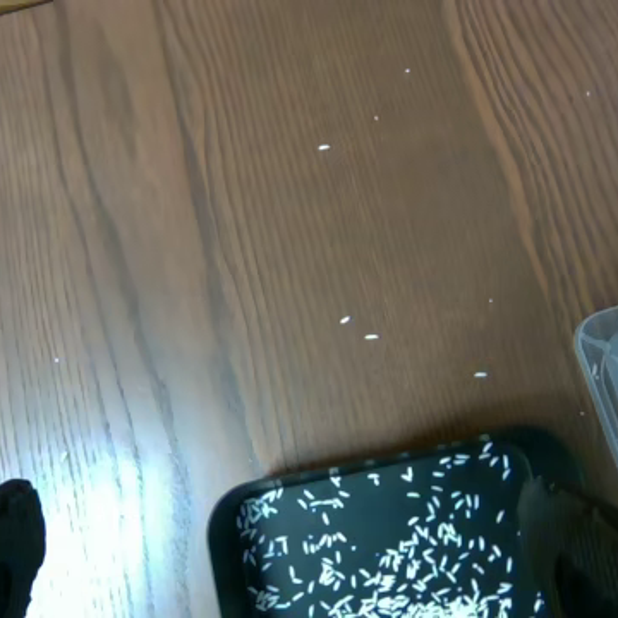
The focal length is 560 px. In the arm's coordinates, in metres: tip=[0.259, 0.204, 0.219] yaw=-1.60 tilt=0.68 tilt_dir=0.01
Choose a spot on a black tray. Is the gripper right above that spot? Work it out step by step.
Black tray: pixel (332, 577)
Spot straight below the gripper: (285, 455)
Offset right in the picture ≈ 0.026 m
Offset up in the picture ≈ -0.064 m
Picture right, in the arm's axes = (cos(yaw), sin(yaw)) = (cos(-1.60), sin(-1.60)) = (-0.029, -1.000)
Picture up, in the arm's axes = (-sin(yaw), cos(yaw)) = (1.000, -0.029)
Move = offset right × picture right + offset up × picture up = 0.026 × (-0.029, -1.000) + (-0.064) × (1.000, -0.029) = (-0.065, -0.024) m
Goal = tip + move = (0.259, 0.204) + (-0.065, -0.024) = (0.194, 0.180) m
Distance to move = √((-0.065)² + (-0.024)²) = 0.069 m
Lined up (within 0.02 m)? 0.069 ≥ 0.02, so no
